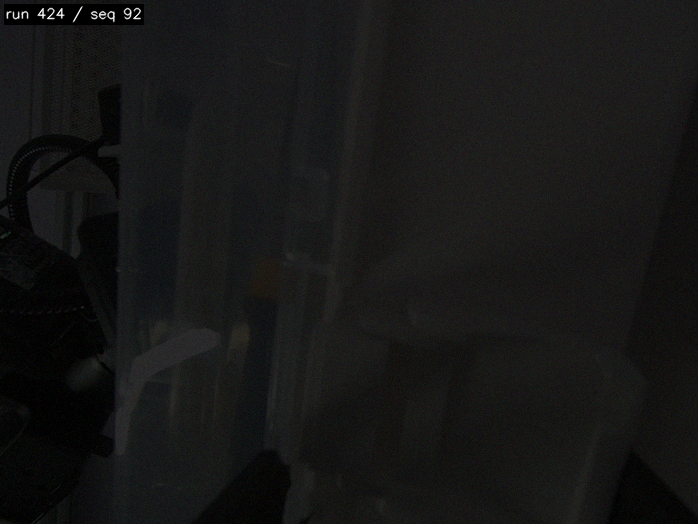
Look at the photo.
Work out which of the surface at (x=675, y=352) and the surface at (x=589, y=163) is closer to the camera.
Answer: the surface at (x=589, y=163)
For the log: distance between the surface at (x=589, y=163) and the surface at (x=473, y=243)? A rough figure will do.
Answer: about 1 in
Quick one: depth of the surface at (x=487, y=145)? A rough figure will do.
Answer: about 3 in
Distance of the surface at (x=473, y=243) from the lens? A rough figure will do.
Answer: about 3 in
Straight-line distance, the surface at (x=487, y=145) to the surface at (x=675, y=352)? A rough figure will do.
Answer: about 4 in
